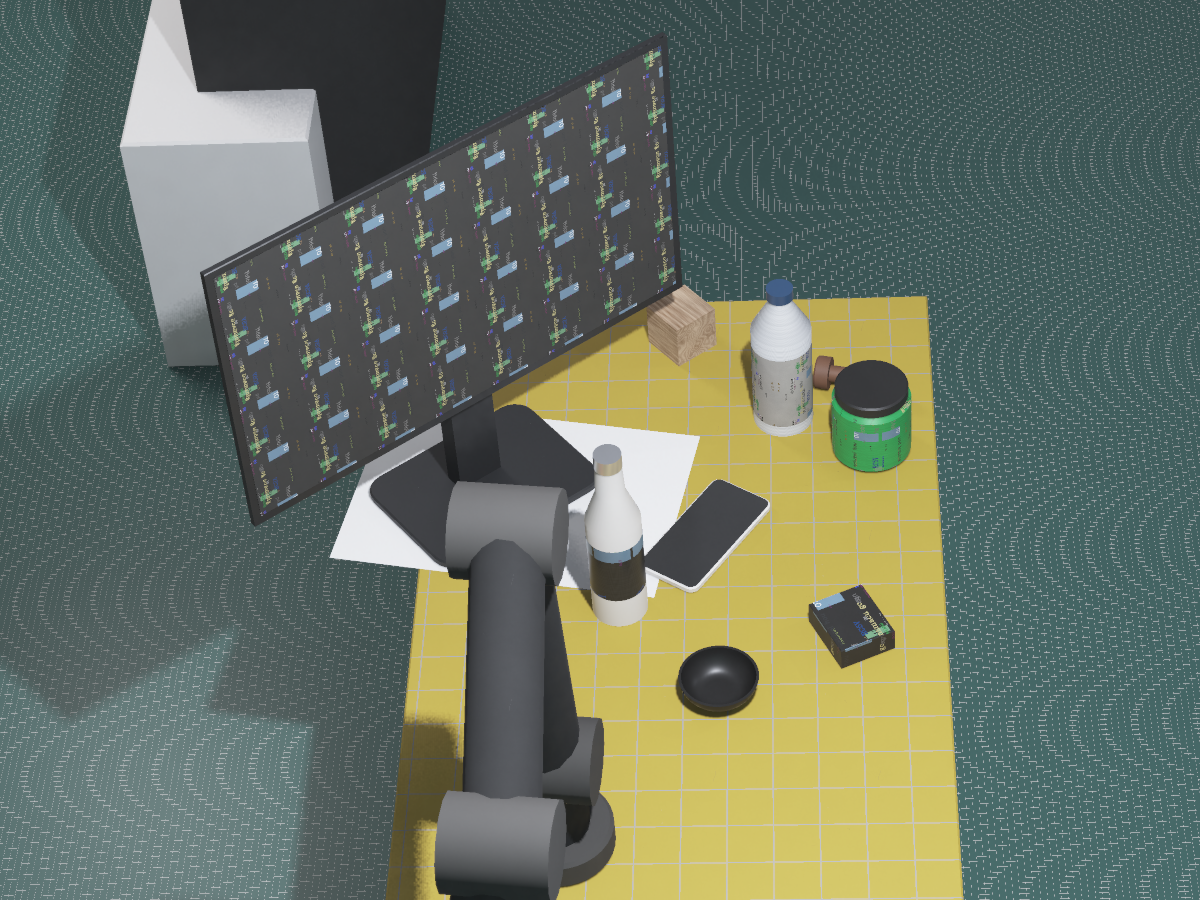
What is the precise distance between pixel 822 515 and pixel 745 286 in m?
1.278

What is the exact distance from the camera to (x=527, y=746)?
2636 mm

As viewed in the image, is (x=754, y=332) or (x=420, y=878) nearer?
(x=420, y=878)

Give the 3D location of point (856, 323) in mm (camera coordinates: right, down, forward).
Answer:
(300, -148, 3697)

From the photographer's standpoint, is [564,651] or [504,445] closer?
[564,651]

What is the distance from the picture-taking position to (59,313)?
4774mm

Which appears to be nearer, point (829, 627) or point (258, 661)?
point (829, 627)

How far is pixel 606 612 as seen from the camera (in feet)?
11.062

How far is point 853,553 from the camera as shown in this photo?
343.6 centimetres

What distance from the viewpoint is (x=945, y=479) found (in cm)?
440.6

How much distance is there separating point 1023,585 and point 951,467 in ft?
0.796

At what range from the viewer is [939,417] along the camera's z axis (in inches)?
176.94

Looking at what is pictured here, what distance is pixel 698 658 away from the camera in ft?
10.876

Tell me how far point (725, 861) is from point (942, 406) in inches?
58.46

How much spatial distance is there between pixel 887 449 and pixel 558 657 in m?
0.708

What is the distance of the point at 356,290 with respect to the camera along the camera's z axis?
323.0 cm

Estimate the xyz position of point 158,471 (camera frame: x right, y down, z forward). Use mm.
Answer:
(-632, 31, 4518)

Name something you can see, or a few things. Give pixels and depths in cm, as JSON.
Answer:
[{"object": "box", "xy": [851, 626], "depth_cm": 332.3}, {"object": "bottle", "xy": [614, 544], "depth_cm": 329.2}]
